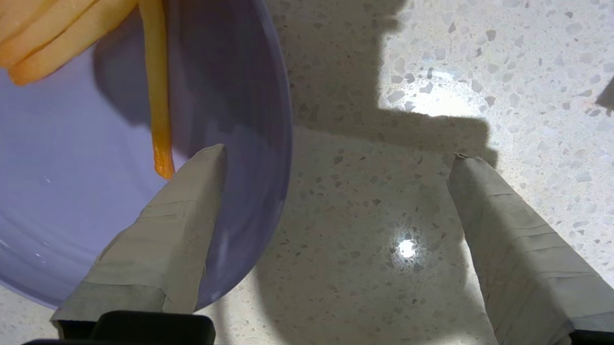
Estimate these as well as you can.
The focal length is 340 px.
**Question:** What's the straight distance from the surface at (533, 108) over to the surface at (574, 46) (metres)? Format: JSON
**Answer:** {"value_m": 0.023}

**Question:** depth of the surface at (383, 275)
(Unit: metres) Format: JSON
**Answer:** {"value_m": 0.156}

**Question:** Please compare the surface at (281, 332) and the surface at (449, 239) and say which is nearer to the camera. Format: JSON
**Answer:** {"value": "surface at (449, 239)"}

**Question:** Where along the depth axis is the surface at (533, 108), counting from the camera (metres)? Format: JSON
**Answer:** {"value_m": 0.125}

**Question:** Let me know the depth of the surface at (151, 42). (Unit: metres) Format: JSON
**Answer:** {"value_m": 0.135}

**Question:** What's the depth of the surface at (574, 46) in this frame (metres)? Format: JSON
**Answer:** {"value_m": 0.117}

